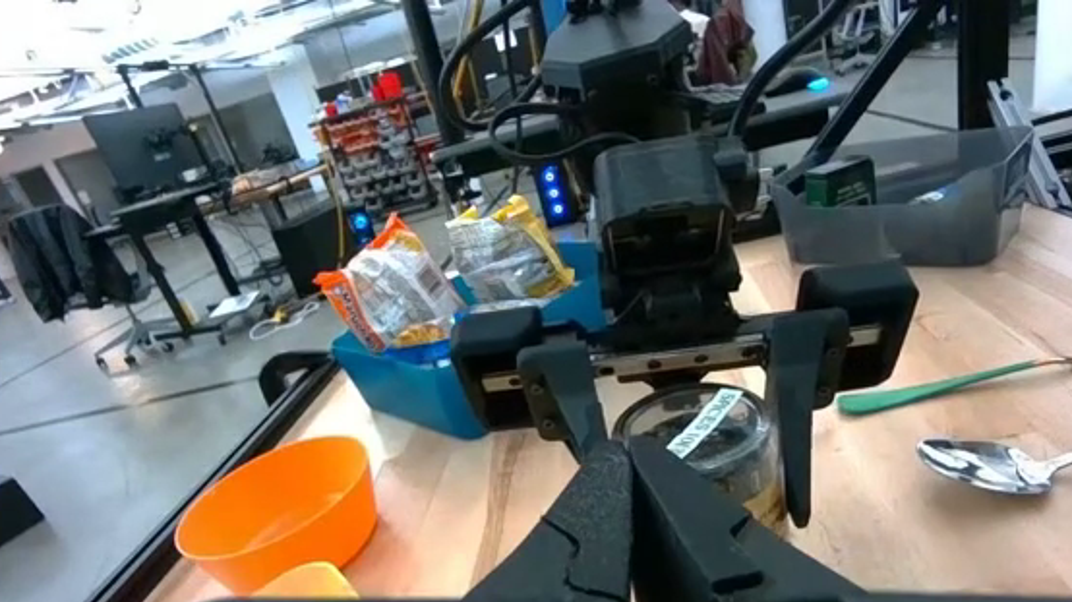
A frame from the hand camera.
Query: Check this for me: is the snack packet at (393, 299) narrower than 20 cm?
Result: Yes
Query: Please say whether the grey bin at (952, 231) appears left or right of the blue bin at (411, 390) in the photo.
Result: right
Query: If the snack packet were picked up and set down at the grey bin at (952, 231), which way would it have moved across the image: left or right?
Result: right
